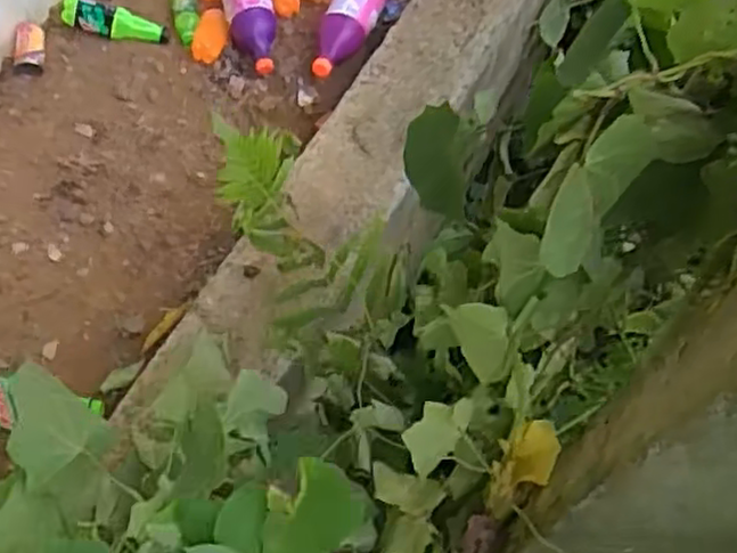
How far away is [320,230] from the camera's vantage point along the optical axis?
3.775ft

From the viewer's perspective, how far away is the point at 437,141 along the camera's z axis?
731mm

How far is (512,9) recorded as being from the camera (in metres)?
1.33

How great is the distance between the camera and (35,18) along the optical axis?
1.44m

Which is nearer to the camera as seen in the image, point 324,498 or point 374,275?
point 324,498

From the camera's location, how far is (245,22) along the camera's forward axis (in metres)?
1.40

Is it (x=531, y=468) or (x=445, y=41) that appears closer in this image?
(x=531, y=468)

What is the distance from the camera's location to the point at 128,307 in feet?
3.72

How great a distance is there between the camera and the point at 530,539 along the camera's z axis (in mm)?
590

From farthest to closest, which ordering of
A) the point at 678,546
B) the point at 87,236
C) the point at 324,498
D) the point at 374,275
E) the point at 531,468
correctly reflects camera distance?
the point at 87,236 > the point at 374,275 > the point at 531,468 > the point at 324,498 > the point at 678,546

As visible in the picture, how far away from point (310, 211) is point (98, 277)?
341 mm

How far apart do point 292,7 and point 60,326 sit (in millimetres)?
724

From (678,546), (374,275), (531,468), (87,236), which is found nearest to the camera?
(678,546)

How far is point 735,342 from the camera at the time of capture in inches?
14.14

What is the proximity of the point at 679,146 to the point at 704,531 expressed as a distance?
198 millimetres

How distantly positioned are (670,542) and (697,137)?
0.22 m

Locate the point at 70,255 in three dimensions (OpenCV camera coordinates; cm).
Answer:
(-45.9, -3.1, 117.5)

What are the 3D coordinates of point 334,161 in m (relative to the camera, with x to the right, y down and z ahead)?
(-0.052, -0.172, 1.179)

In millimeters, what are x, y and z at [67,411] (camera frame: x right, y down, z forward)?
(-255, 115, 652)

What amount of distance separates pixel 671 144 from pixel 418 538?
452mm

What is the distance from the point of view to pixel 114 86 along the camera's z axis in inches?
53.36

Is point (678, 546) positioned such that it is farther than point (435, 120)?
No

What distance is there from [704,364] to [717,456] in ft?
0.13
